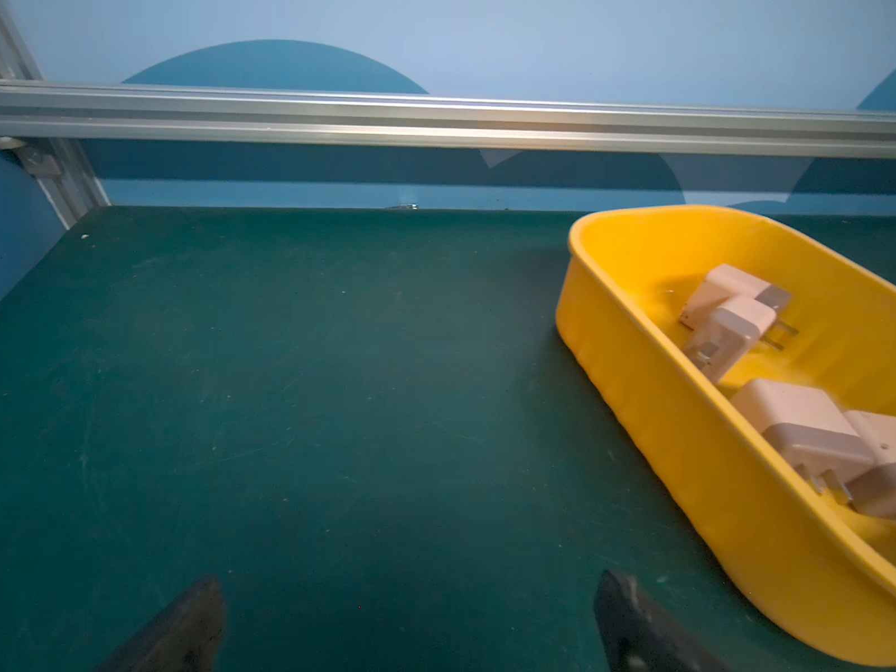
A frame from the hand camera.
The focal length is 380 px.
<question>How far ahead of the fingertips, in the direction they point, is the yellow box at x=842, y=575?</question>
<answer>Around 13 millimeters</answer>
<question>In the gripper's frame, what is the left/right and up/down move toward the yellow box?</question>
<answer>136 millimeters to the right; 23 millimeters down</answer>
